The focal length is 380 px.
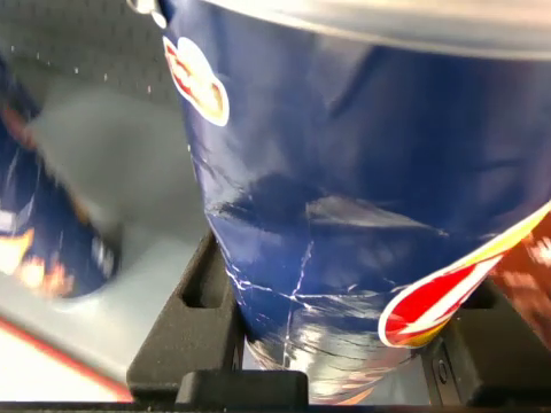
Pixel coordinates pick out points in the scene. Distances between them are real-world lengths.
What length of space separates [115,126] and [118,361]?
0.297 m

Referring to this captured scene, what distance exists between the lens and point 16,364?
1.094ft

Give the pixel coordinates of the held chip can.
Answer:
[393,171]

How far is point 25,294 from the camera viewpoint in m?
0.369

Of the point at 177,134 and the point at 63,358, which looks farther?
the point at 177,134

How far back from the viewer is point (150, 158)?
0.450 m

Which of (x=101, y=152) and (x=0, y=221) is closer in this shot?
(x=0, y=221)

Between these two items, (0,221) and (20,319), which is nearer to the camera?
(0,221)

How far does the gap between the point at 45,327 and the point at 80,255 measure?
0.088 m

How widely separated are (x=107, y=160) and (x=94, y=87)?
14.5 cm

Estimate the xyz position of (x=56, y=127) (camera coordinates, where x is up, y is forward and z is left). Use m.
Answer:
(0.101, 0.499, 0.281)

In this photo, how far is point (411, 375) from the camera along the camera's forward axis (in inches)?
11.18

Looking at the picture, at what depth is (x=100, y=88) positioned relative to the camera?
0.534m

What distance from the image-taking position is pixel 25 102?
0.472 metres

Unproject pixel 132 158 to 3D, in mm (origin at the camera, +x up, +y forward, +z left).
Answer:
(56, 454, 168)

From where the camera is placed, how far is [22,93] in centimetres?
46.6

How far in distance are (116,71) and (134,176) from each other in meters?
0.165

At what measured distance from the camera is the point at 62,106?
522 mm
